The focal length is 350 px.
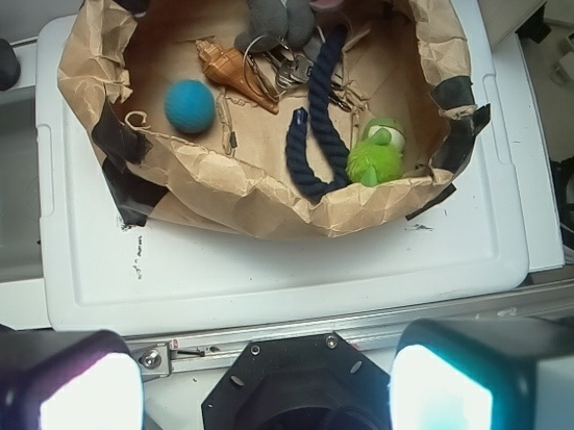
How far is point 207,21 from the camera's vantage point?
292 millimetres

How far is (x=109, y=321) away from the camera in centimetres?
26.6

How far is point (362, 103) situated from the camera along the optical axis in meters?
0.296

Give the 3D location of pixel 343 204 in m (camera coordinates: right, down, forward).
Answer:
(0.031, -0.006, 0.193)

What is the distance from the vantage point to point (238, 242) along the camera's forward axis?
28.0cm

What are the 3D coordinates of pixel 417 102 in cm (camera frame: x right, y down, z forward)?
(10.2, -8.8, 27.7)

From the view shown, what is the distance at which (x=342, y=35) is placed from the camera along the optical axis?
0.952 ft

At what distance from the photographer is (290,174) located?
28.7cm

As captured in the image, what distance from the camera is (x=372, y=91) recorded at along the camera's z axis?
296mm

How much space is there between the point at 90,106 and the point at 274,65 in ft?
0.526

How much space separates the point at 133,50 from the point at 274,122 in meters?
0.139

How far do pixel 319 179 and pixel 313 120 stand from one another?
0.048 metres

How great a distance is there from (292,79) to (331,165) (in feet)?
0.266

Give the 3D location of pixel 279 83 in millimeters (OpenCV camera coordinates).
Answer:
(-6, -111, 294)

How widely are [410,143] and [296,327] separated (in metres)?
0.170

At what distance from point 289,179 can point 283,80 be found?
0.085 metres

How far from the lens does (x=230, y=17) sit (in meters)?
0.293

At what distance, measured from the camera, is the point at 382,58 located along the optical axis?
0.297 meters
